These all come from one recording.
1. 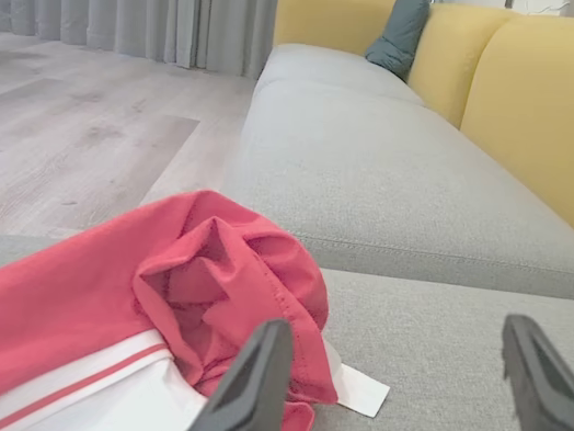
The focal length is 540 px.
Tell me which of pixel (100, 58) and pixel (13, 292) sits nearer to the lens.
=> Pixel (13, 292).
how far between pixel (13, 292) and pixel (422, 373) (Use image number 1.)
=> 0.23 meters.
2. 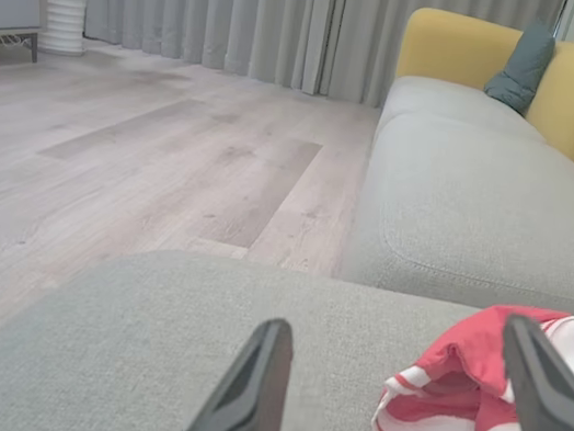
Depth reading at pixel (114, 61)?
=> 3.44 meters.
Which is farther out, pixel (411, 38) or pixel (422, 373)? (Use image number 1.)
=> Pixel (411, 38).
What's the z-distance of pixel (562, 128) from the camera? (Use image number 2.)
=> 1.75 meters.
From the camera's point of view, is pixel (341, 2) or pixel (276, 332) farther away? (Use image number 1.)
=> Pixel (341, 2).
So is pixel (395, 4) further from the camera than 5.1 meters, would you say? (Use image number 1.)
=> No.
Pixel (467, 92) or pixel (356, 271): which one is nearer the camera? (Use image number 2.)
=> Pixel (356, 271).
